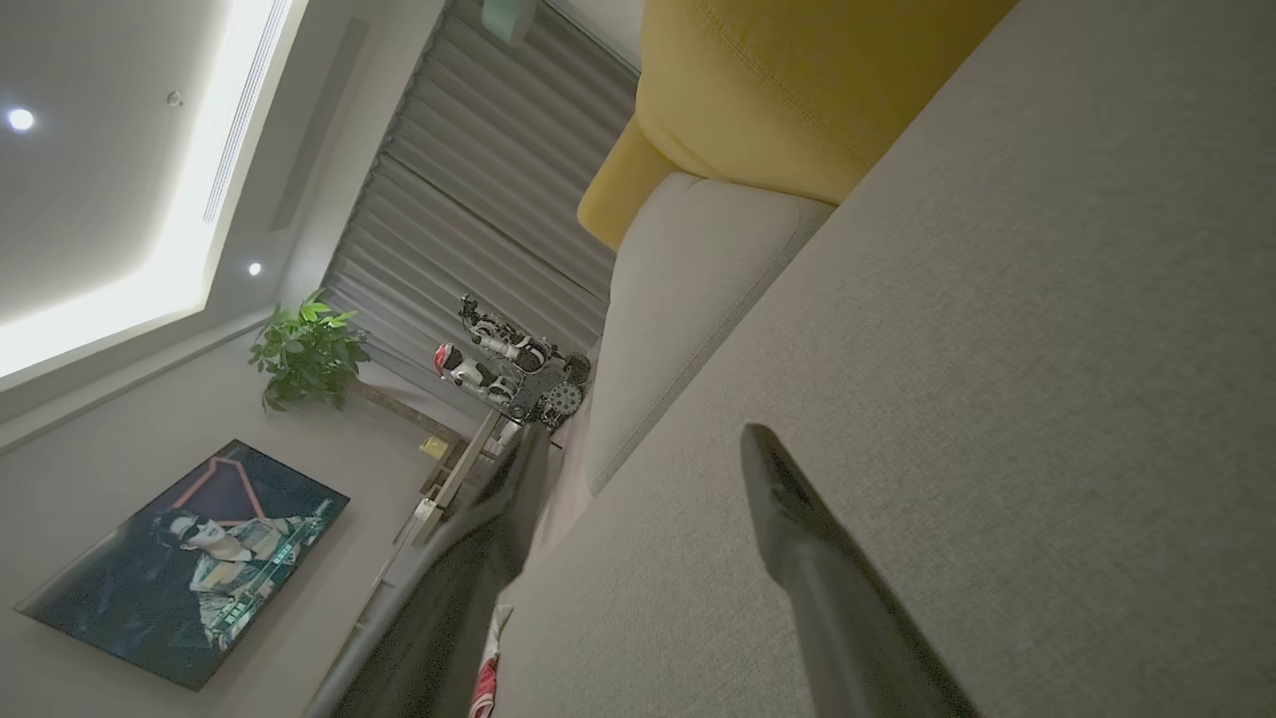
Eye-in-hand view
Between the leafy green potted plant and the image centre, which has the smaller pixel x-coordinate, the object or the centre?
the object
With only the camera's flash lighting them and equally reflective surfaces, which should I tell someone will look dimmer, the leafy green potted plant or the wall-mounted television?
the leafy green potted plant
